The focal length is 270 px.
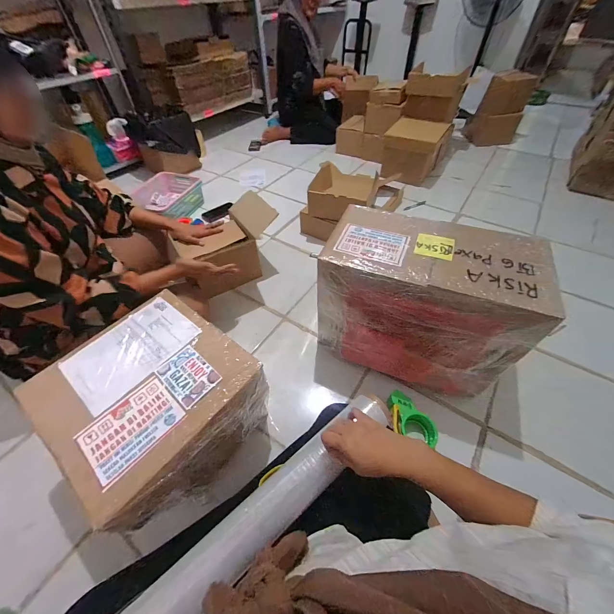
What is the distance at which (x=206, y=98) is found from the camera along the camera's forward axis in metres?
1.78

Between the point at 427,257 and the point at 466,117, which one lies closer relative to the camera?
the point at 427,257

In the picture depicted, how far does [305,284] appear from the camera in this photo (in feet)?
3.16

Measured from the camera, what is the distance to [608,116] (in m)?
1.23

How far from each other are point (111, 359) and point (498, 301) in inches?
27.61

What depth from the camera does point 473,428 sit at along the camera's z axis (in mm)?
679

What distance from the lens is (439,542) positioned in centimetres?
26.3

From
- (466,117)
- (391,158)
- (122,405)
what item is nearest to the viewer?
(122,405)

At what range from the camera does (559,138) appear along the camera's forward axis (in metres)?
1.77

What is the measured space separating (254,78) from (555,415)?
2.84m

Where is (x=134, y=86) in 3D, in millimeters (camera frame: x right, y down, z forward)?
(-950, -1209, 1503)

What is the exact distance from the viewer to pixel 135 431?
1.384 feet

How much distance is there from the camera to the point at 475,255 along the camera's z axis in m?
0.55

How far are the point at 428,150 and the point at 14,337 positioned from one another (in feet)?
5.34

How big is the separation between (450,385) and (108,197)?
1.16 metres

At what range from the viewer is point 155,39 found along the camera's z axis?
173.2cm

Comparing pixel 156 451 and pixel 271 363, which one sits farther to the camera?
pixel 271 363

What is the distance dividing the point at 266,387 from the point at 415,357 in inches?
14.15

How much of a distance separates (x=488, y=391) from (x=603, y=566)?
0.53 meters

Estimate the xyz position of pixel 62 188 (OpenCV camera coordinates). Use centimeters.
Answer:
(-65.1, -31.6, 73.0)

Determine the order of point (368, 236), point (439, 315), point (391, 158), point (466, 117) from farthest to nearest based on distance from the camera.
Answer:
point (466, 117)
point (391, 158)
point (368, 236)
point (439, 315)

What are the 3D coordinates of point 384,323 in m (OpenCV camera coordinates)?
(0.172, 0.037, 0.608)

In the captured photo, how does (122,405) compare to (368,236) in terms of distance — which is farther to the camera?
(368,236)
